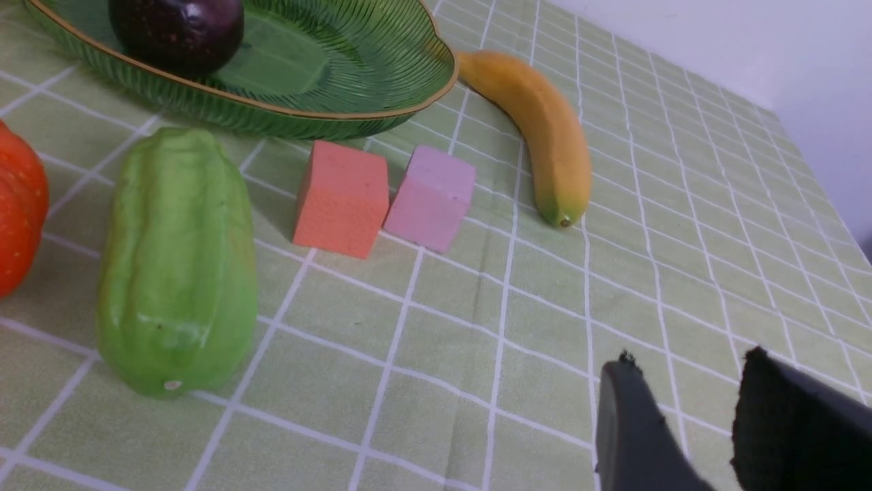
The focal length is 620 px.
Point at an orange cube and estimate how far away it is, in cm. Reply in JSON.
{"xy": [343, 198], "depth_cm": 26.6}
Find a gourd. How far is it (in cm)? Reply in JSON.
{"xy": [177, 295], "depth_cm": 18.9}
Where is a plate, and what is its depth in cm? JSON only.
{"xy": [340, 65], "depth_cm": 41.2}
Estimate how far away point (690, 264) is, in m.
0.406
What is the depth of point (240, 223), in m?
0.224
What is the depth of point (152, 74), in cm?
27.2
